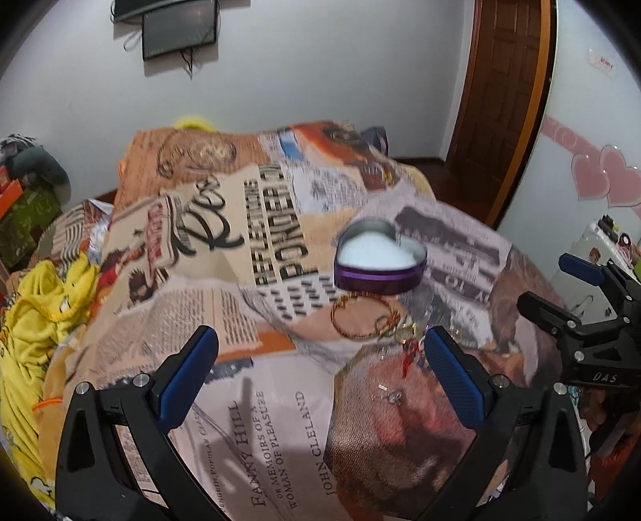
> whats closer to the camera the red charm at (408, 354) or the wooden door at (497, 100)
red charm
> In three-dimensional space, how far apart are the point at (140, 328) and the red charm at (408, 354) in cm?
24.3
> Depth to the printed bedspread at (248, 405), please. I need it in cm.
14.0
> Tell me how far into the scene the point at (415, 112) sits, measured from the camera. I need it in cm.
159.3
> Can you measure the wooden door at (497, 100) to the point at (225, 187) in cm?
202.8
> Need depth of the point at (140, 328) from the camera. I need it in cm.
17.3
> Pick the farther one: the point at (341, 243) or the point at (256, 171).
point at (256, 171)
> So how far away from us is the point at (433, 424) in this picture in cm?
14.1
